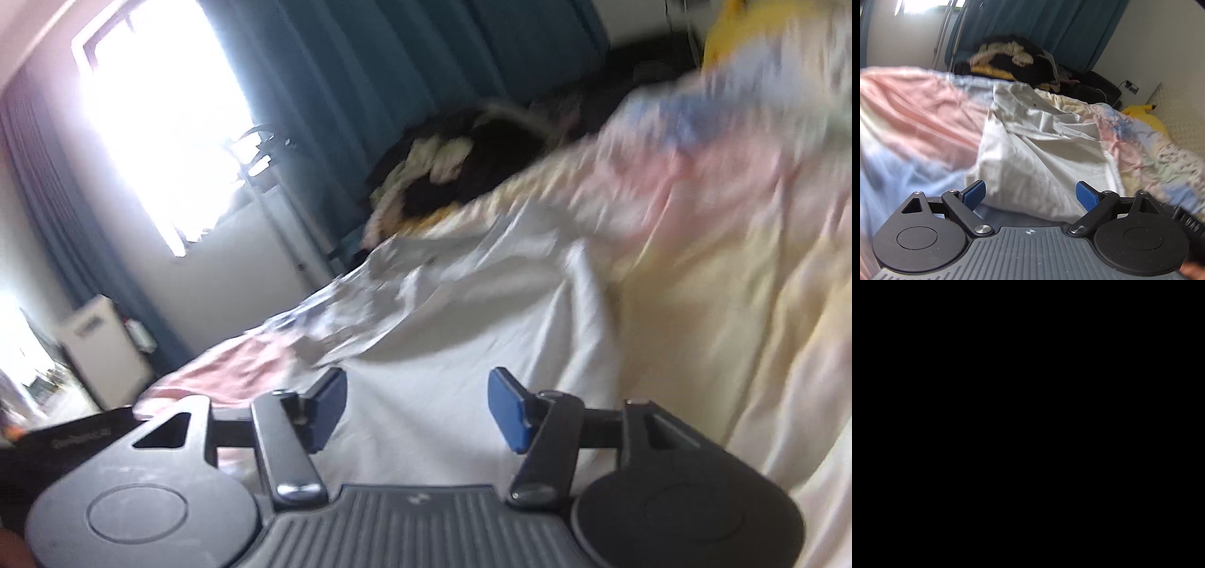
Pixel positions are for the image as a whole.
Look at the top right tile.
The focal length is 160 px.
Q1. If I'm looking through this camera, how far away is the point at (x=959, y=53) (cm)? Number only.
A1. 110.1

Q2. Depth reading at the pastel bedspread seen at (x=914, y=112) (cm)? Number only.
A2. 26.6

Q3. From the camera's point of view, is the point at (x=948, y=195) more than 6 centimetres away? Answer yes or no.
A3. yes

Q4. Seen from the camera, which is farther off, the point at (x=993, y=214) or the point at (x=1044, y=83)?
A4. point at (x=1044, y=83)

Q5. is the point at (x=1048, y=31) closer than 200 centimetres to the camera
Answer yes or no.
A5. yes

